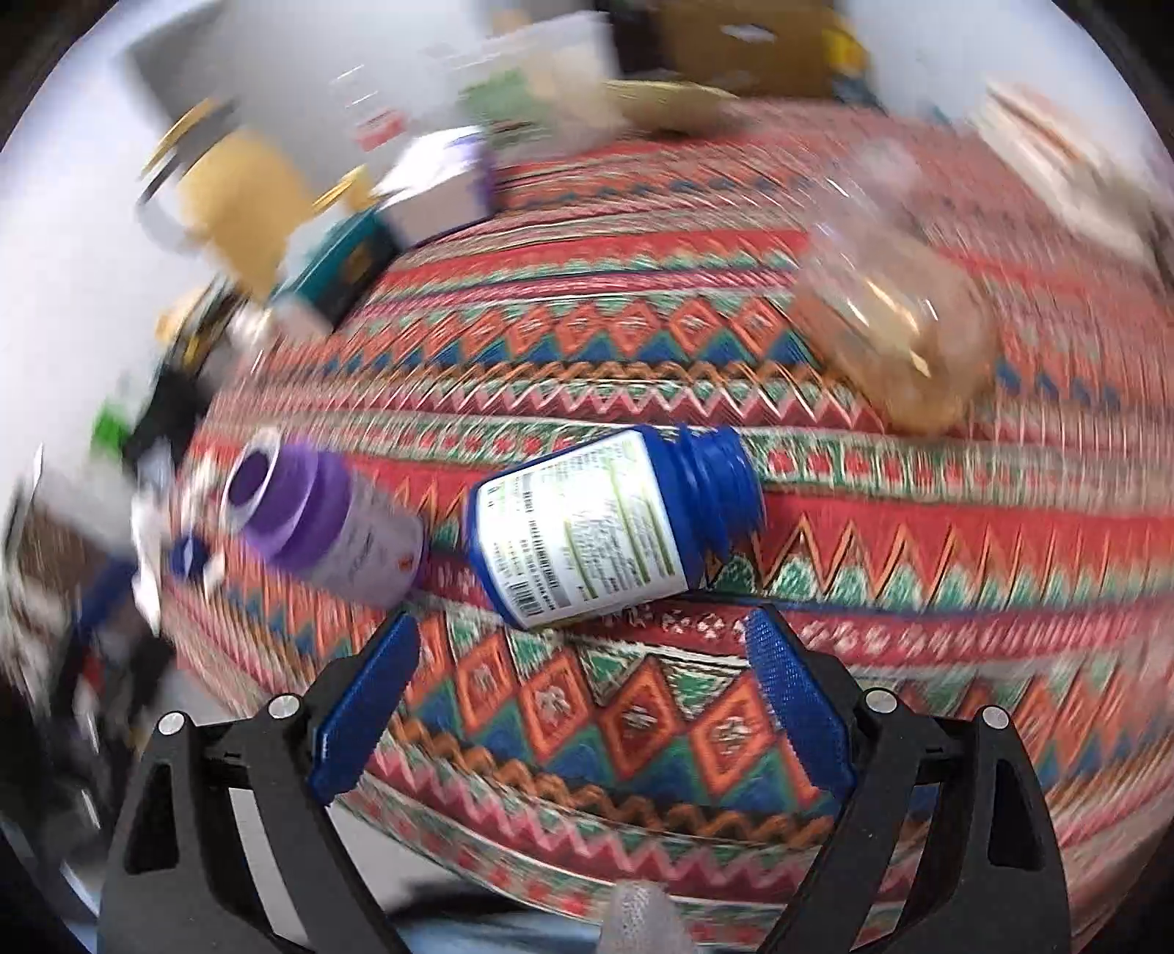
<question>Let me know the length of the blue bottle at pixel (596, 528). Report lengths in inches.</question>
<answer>Around 4.0 in long.</answer>
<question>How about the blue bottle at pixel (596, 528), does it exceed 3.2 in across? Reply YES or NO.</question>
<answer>NO</answer>
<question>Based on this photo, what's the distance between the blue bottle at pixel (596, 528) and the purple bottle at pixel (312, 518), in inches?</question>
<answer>4.5 in or so.</answer>
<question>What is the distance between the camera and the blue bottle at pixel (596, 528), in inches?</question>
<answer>It's about 5.5 in away.</answer>
